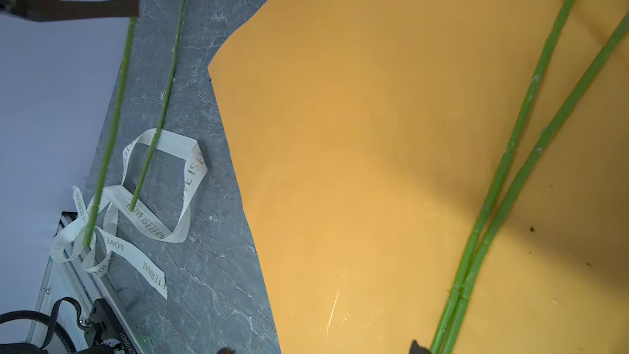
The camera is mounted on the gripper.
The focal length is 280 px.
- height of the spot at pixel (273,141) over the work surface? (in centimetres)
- About 0 centimeters
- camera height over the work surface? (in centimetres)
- About 21 centimeters
